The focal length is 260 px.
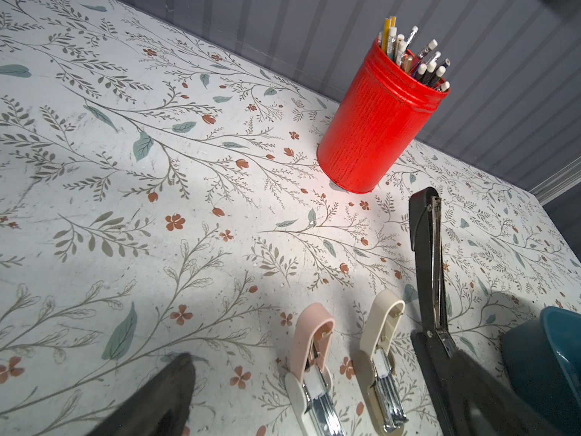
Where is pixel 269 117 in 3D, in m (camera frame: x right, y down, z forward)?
(-0.028, -0.140, 0.389)

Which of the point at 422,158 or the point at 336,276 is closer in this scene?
the point at 336,276

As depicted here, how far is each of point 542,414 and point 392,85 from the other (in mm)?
351

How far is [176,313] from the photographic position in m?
0.207

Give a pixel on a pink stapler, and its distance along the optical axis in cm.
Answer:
(313, 339), 16.7 cm

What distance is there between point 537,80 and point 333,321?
656 mm

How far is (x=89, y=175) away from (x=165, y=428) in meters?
0.229

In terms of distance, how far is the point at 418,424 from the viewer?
0.215 metres

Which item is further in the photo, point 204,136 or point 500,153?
point 500,153

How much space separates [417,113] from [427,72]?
1.60 inches

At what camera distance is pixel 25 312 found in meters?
0.181

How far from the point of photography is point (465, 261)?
36.7 cm

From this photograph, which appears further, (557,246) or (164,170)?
(557,246)

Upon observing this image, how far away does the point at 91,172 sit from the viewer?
0.247 m

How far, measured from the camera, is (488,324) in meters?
0.311

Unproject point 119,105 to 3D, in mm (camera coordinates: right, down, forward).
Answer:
(-181, -113, 301)

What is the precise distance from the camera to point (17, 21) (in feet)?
1.039

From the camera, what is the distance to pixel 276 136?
0.370 meters

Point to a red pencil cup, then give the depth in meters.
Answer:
(378, 121), 0.284 meters
